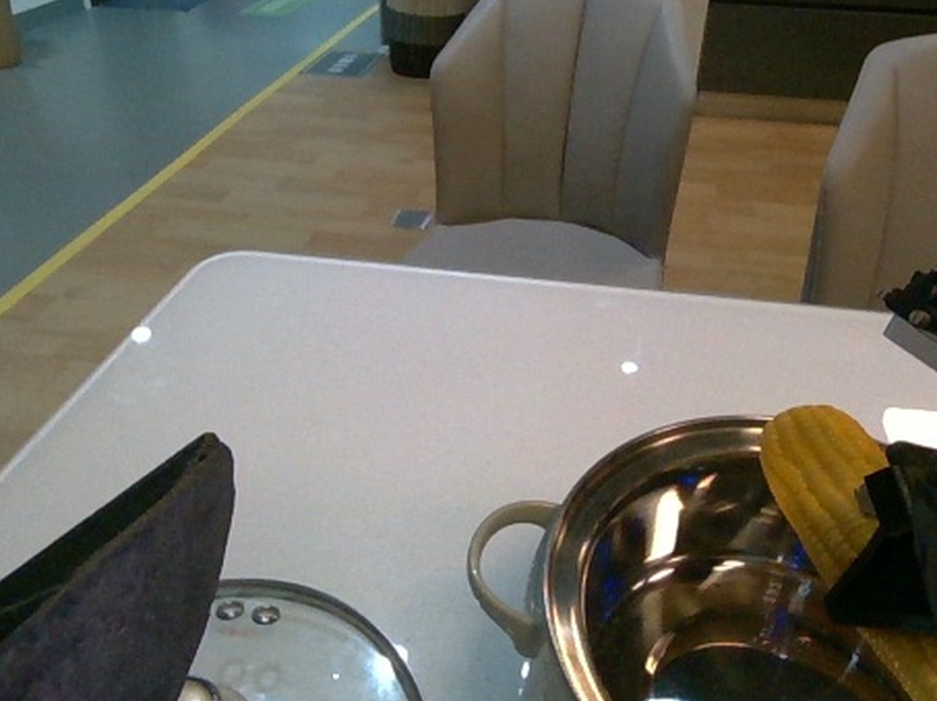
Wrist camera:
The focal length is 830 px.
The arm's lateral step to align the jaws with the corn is 11 cm to the right.
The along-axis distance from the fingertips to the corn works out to 16 cm.
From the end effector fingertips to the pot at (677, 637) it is 37 cm.
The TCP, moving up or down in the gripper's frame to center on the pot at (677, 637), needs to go 30 cm down.
